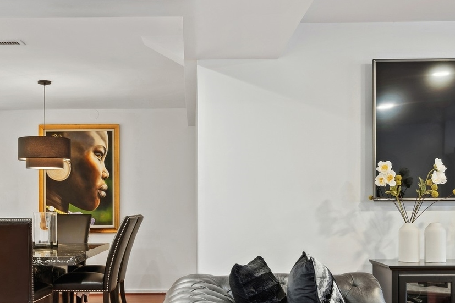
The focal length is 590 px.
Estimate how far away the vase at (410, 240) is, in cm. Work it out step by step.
Endpoints: (408, 222), (408, 262)
True size ≈ 25.9 cm
Apparent size = 262 − 222 = 40 px
Distance from the camera = focal length × true size / apparent size = 590 × 25.9 / 40 = 382.0 cm
